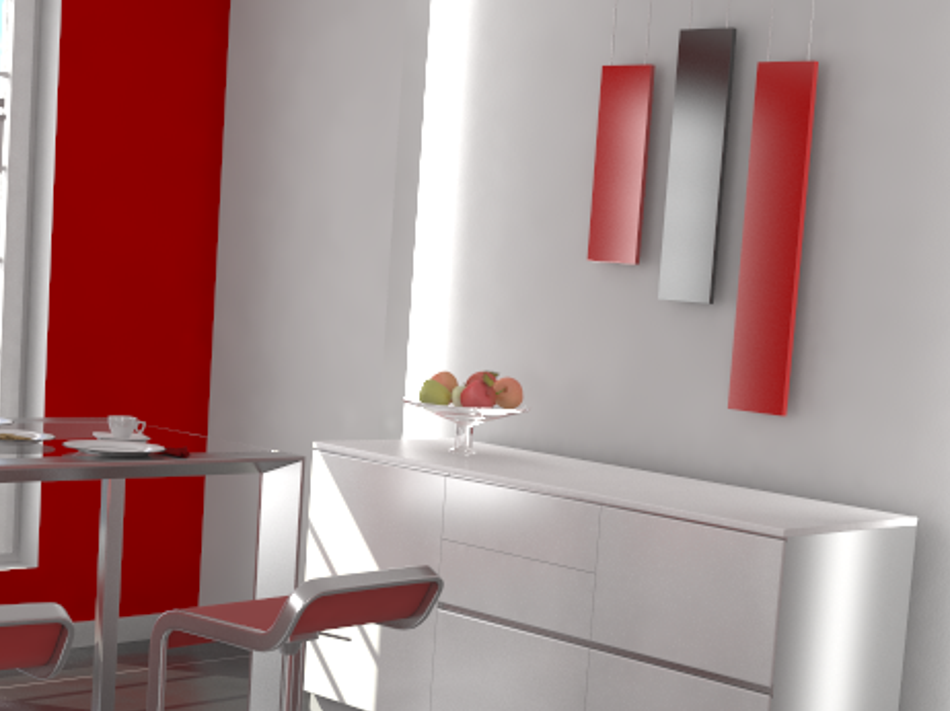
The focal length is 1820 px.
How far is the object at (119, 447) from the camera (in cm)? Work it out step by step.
Endpoints: (62, 444), (165, 449)
Actual span ≈ 22.3 cm
Apparent span = √((165 - 62)² + (449 - 444)²) = 103 px
Distance from the camera = focal length · actual span / apparent span = 1820 · 22.3 / 103 = 394.0 cm
